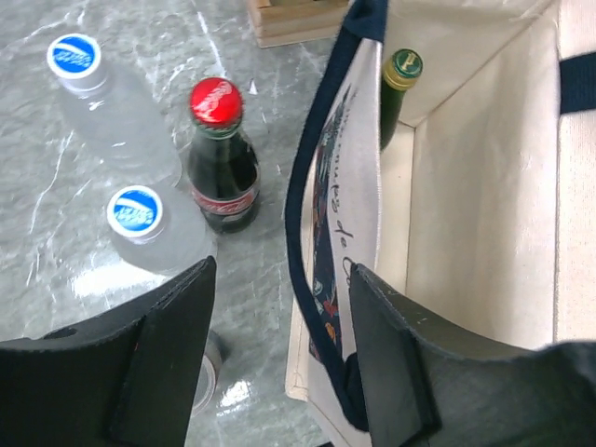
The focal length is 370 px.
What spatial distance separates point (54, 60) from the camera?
0.699ft

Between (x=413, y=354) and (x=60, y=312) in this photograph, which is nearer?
(x=413, y=354)

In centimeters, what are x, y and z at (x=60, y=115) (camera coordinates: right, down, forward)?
(-27.0, -12.6, 41.2)

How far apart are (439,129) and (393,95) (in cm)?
14.7

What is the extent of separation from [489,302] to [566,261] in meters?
0.066

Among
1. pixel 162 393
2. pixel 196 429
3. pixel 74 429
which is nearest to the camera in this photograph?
pixel 74 429

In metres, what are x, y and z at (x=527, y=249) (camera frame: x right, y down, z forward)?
(0.169, 0.017, 0.265)

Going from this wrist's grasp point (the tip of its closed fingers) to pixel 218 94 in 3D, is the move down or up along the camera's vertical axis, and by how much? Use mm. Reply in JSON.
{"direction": "up", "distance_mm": 84}

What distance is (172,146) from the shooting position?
1.203ft

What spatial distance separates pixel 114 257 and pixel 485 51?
0.408 meters

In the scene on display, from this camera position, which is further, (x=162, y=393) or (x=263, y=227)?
(x=263, y=227)

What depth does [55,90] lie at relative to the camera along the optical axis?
0.416 m

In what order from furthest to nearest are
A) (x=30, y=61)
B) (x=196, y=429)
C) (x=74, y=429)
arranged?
1. (x=30, y=61)
2. (x=196, y=429)
3. (x=74, y=429)

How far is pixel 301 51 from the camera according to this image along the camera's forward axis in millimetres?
473

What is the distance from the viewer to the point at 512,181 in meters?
0.289

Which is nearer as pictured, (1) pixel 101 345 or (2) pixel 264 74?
(1) pixel 101 345

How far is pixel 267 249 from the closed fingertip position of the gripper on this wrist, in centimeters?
27.2

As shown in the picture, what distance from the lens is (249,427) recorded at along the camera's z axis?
0.382m

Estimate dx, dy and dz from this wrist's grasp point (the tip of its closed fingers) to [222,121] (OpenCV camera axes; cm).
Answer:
(-3.2, -7.0, 3.4)

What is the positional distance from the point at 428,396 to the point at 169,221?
195 mm

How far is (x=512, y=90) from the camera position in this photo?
298 mm

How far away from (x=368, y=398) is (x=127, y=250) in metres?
0.180

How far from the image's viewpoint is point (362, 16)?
0.201 meters

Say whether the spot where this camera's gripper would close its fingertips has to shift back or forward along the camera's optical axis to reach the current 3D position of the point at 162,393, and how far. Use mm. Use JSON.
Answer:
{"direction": "back", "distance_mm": 55}

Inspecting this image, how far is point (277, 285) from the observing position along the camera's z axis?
1.358 ft

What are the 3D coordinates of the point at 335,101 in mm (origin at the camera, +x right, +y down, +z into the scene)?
(26, -83, 243)

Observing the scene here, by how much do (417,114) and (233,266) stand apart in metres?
0.276
